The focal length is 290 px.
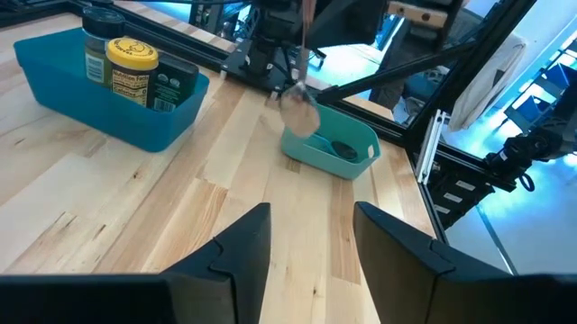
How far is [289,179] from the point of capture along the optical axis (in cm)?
42.2

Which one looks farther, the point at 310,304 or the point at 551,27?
the point at 551,27

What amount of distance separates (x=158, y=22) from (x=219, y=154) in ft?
1.326

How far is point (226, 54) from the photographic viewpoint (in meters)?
0.618

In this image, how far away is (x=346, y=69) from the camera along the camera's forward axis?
318.8 cm

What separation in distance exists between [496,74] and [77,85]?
2.220 meters

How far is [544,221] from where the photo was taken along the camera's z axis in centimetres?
250.2

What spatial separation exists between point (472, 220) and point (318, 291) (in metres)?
2.246

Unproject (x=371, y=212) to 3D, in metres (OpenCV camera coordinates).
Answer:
(0.027, 0.016, 0.095)

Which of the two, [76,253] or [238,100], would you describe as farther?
[238,100]

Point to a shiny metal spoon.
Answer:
(299, 106)

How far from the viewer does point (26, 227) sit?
0.246 m

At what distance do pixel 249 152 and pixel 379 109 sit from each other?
0.426m

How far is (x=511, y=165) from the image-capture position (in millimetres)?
637

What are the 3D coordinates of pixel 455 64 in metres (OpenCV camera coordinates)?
(0.303, -0.184, 0.530)

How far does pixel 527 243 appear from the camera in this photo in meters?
2.155

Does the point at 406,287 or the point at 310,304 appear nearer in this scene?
the point at 406,287

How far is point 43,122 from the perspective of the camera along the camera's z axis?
1.094ft
